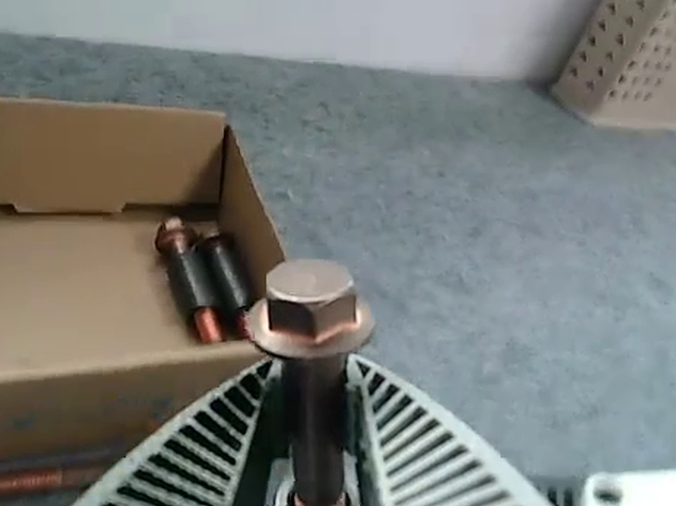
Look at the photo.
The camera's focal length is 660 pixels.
(1) Between the bolt @ <309, 322> and the spot at <586, 46>, which is nearer the lens?
(a) the spot at <586, 46>
(b) the bolt @ <309, 322>
Solution: b
(2) whats closer to the camera the spot at <647, 141> or the spot at <302, 103>
(a) the spot at <647, 141>
(b) the spot at <302, 103>
Solution: b
(3) Distance from camera to the spot at <673, 119> minus distance to the spot at <665, 416>: what is it?
(a) 114.0 in
(b) 53.4 in
(c) 25.0 in
(d) 11.7 in
Solution: d
(4) Estimate the distance between the camera and the spot at <610, 480>.
(a) 13.3 in
(b) 5.3 in
(c) 3.4 in
(d) 8.4 in
Solution: b
